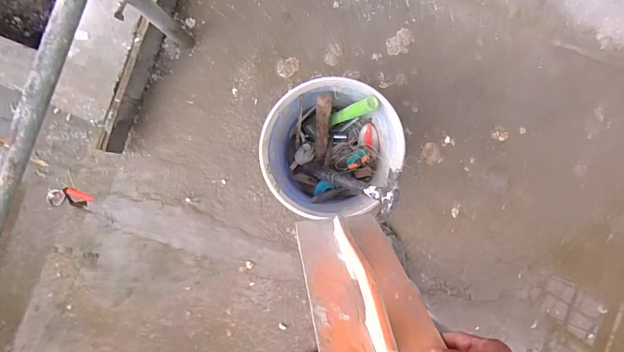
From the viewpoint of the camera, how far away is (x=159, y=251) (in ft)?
3.695

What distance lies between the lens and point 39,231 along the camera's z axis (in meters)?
1.261

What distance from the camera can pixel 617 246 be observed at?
3.786 feet

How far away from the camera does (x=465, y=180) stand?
1.103 m

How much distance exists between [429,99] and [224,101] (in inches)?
23.10

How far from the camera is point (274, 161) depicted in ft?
3.007

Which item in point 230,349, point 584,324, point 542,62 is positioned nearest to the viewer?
point 542,62

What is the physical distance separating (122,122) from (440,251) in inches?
38.13

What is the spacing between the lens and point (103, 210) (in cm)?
114.7

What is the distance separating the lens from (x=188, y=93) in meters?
1.118

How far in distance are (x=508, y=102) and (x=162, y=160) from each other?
3.285 feet

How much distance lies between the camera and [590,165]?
1.086 m

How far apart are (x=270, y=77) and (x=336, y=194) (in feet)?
1.333

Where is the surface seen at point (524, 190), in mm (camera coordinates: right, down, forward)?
(599, 40, 1090)

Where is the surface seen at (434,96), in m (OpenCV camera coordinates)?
(0.348, -0.225, 1.095)

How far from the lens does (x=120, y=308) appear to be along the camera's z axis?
3.886 ft

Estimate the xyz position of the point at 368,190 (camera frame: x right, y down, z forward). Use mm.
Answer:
(117, 30, 796)

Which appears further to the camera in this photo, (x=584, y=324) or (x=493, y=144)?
(x=584, y=324)

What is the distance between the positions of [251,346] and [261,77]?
0.799 metres

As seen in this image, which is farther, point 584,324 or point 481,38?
point 584,324

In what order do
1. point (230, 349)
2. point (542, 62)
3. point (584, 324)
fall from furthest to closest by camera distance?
point (584, 324) > point (230, 349) > point (542, 62)

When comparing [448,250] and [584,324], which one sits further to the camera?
[584,324]

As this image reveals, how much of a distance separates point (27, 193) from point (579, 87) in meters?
1.697
